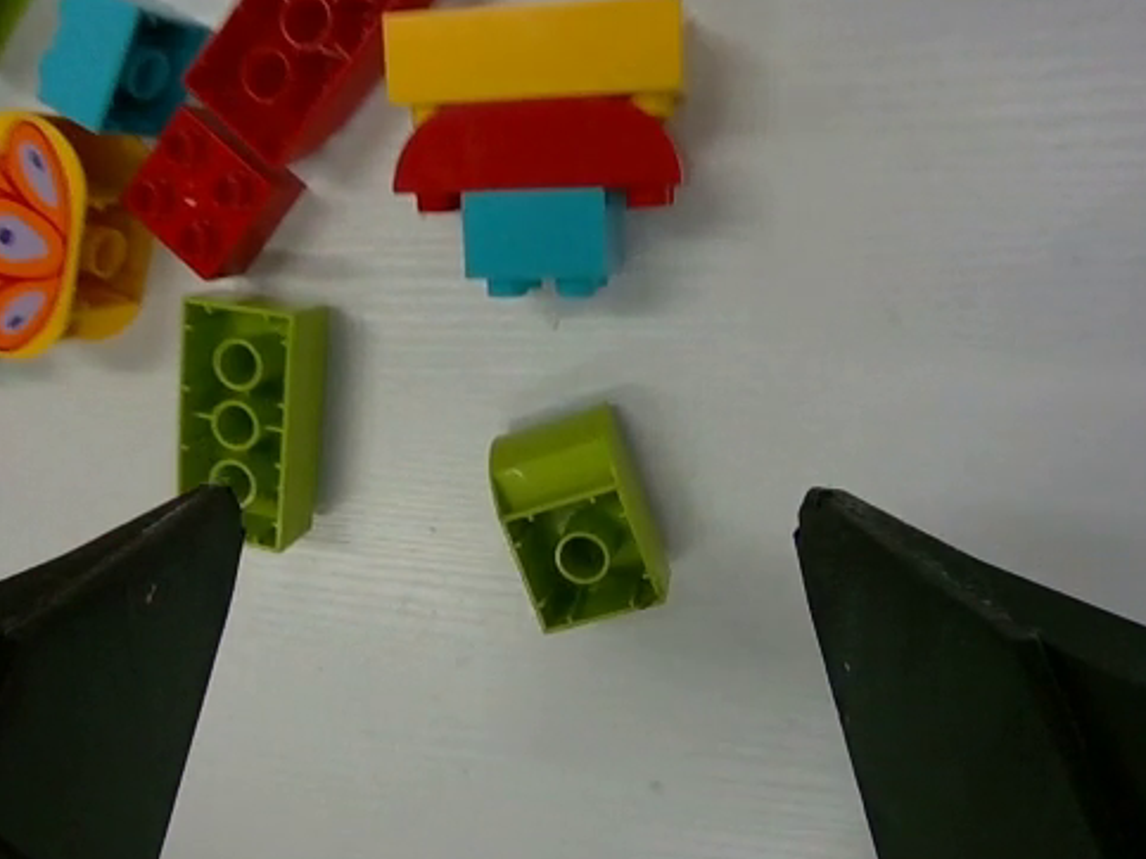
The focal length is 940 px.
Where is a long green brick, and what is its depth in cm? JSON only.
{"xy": [250, 416], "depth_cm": 23.5}
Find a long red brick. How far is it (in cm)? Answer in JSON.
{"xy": [314, 15], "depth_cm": 21.3}
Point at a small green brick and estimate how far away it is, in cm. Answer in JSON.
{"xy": [580, 518], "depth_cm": 22.8}
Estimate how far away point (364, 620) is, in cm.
26.4
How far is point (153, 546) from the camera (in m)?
0.118
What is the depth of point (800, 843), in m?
0.246
